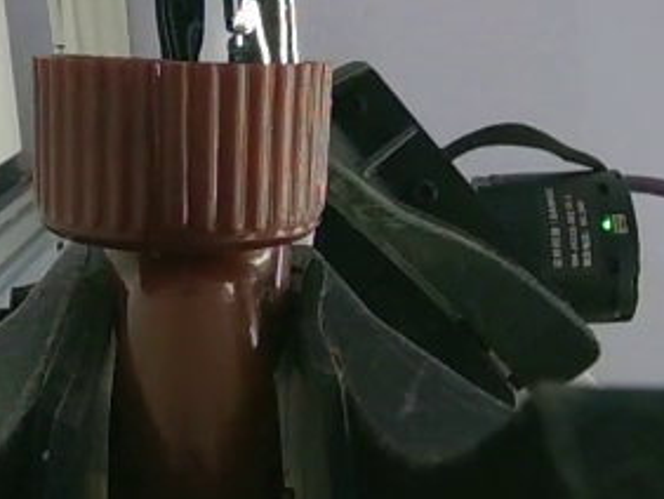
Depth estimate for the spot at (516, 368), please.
25.1 centimetres
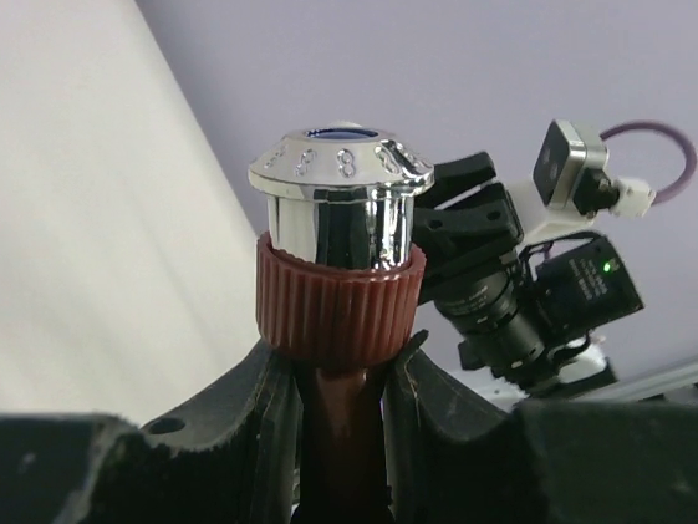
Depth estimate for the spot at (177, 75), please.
85.3 centimetres
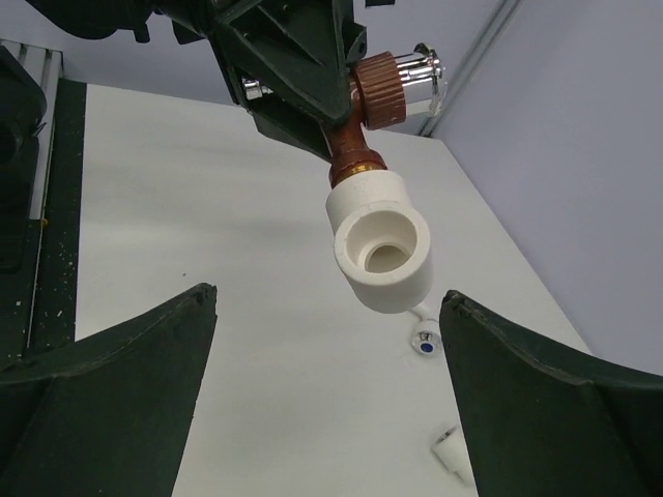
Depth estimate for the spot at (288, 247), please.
53.1 centimetres
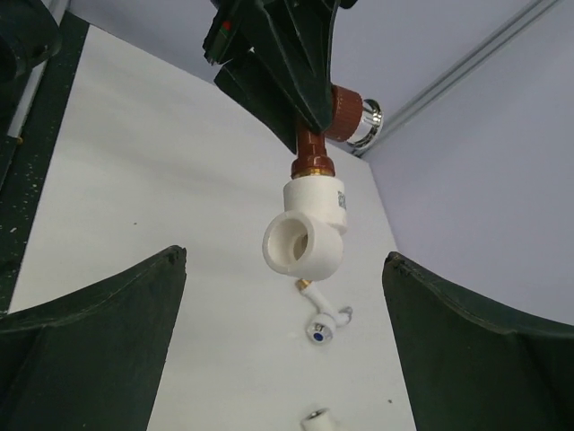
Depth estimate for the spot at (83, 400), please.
7.8 centimetres
